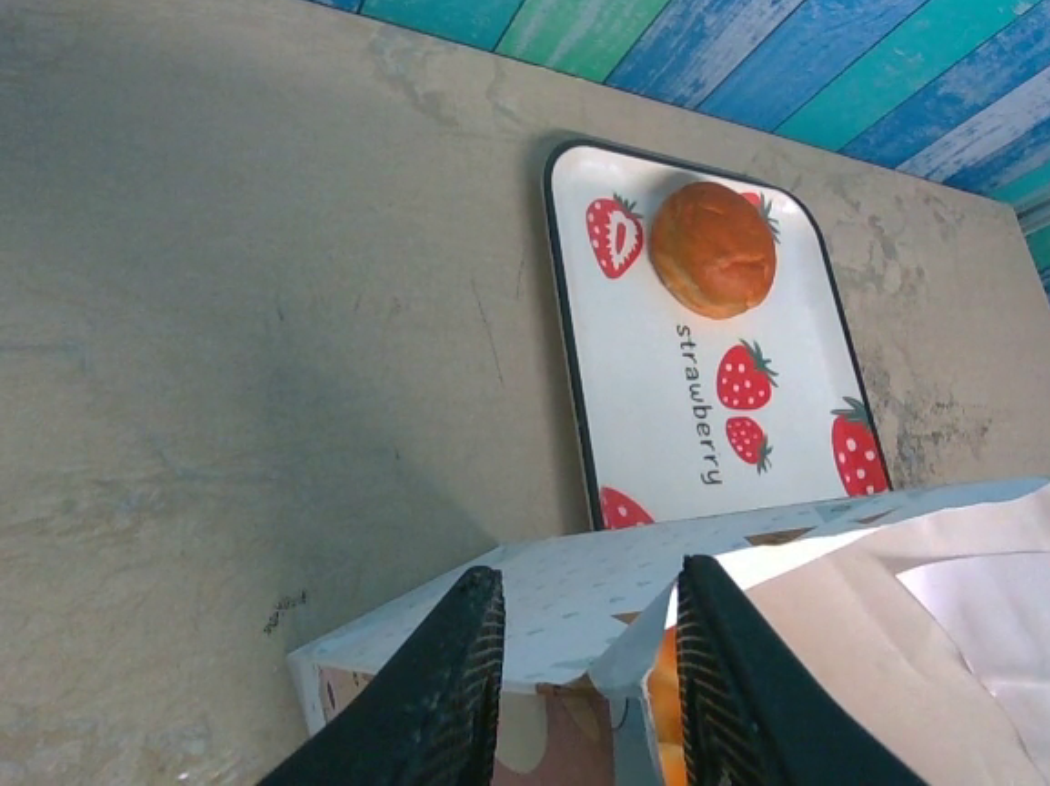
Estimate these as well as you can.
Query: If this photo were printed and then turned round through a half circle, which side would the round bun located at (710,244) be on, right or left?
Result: Left.
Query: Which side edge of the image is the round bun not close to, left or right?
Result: Left.
